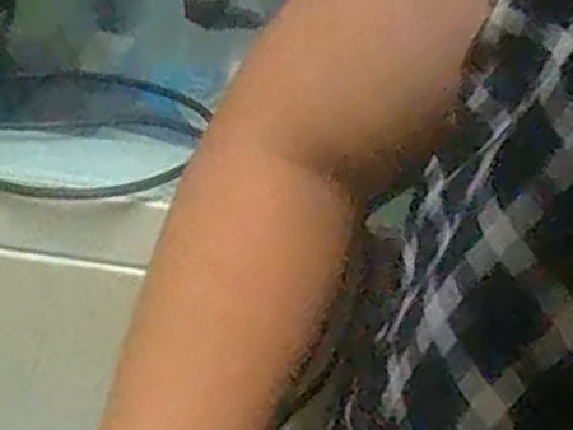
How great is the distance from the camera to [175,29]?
98.8 centimetres

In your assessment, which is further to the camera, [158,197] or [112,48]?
[112,48]

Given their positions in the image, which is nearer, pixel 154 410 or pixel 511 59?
pixel 511 59

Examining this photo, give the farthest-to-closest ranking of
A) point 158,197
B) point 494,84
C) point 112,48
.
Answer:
point 112,48 > point 158,197 > point 494,84

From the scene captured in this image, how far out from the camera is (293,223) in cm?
30.3

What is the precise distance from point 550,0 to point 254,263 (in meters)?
0.145

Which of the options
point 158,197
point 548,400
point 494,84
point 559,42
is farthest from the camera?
point 158,197

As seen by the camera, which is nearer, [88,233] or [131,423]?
[131,423]

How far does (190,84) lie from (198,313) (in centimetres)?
74.5

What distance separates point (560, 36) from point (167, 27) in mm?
820

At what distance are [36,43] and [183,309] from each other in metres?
0.670

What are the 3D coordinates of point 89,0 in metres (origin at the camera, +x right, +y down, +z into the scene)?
(-0.215, -0.235, 0.899)

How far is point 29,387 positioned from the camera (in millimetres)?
629

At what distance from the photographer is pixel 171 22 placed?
3.206 feet

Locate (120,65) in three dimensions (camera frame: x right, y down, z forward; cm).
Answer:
(-19.5, -17.6, 96.9)

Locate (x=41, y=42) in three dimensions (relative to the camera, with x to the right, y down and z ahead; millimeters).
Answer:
(-267, -188, 898)

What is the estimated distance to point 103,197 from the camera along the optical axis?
0.468 meters

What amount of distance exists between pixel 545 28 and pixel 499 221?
0.058 meters

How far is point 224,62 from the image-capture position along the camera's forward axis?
3.366ft

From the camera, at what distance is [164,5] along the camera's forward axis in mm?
964

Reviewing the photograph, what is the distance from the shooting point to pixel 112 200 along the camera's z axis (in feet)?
1.545

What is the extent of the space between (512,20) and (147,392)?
18.5 centimetres

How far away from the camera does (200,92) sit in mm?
1027
